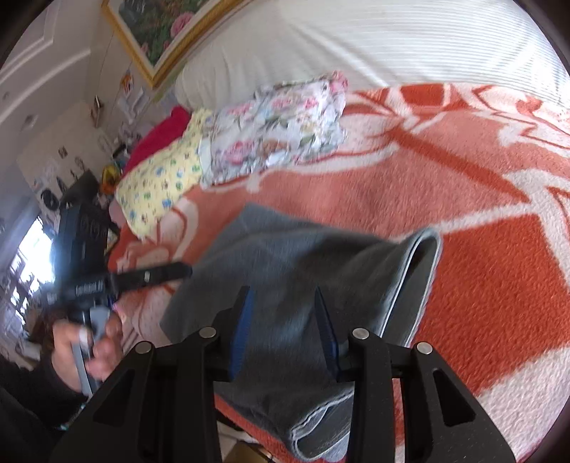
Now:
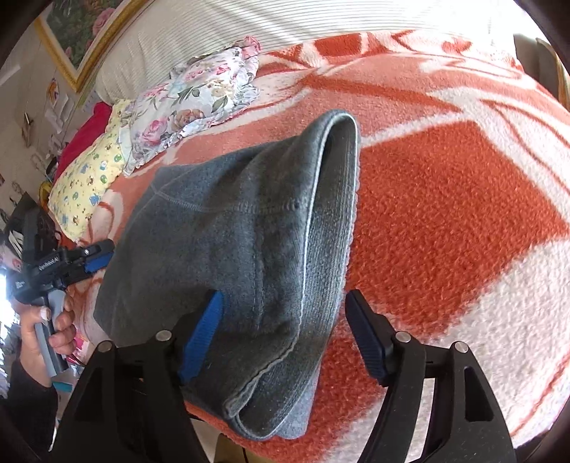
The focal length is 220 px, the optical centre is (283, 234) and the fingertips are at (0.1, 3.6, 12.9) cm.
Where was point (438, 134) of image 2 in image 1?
[505, 228]
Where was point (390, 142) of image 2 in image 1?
[465, 232]
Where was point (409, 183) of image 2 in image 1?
[471, 282]
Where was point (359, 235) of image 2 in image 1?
[424, 323]
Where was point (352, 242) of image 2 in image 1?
[417, 327]
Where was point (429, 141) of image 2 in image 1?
[497, 236]
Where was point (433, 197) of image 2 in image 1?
[486, 299]
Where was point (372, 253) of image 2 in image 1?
[430, 338]
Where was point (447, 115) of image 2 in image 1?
[516, 206]
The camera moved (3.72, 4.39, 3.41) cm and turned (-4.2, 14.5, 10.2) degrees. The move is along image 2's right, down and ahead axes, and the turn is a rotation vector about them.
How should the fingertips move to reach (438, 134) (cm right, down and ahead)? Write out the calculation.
Same point in image 1: (505, 228)
Lens distortion: too large to triangulate
Depth ~ 16.5 cm
Right of the camera ~ 15.8 cm
Down from the camera ~ -10.2 cm
From the fingertips = (right, down, depth) - fingertips = (15.8, -10.2, 16.5) - (0.1, 3.6, 12.9) = (15.7, -13.8, 3.6) cm
Between the fingers? no
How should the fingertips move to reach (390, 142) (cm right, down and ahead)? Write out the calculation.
Same point in image 1: (465, 232)
Lens distortion: too large to triangulate
Depth ~ 18.5 cm
Right of the camera ~ 10.6 cm
Down from the camera ~ -9.1 cm
From the fingertips = (right, down, depth) - fingertips = (10.6, -9.1, 18.5) - (0.1, 3.6, 12.9) = (10.5, -12.7, 5.6) cm
Between the fingers? no
